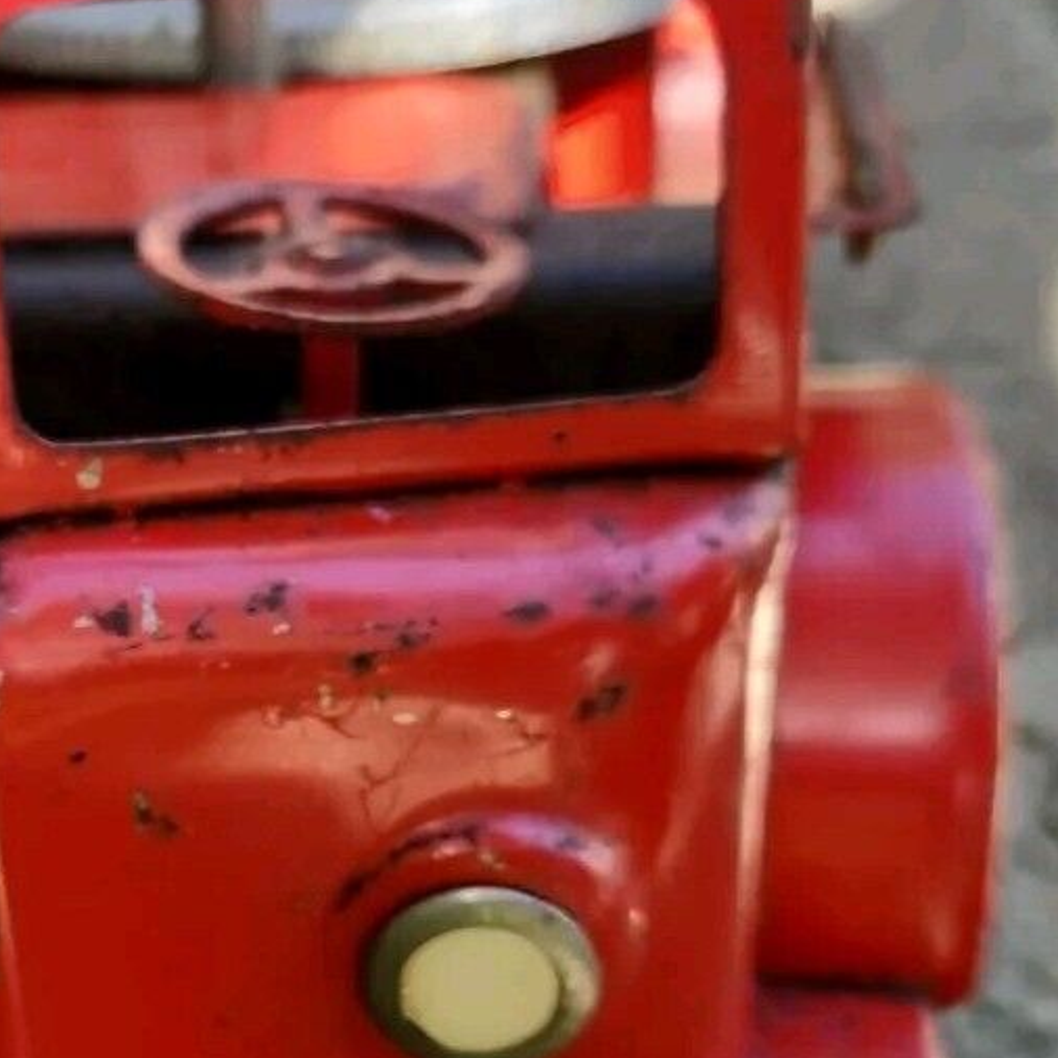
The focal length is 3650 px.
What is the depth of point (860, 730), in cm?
35.1
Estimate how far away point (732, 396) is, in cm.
31.5
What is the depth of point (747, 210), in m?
0.315
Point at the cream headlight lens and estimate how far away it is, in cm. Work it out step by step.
Position in the image: (481, 979)
Opposite edges: (366, 977), (601, 979)
Span in the image = sqrt((601 - 366)**2 + (979 - 977)**2) = 235 px
True span ~ 2.0 cm
Depth = focal length * true span / span in the image = 3650 * 2.0 / 235 = 31.1 cm
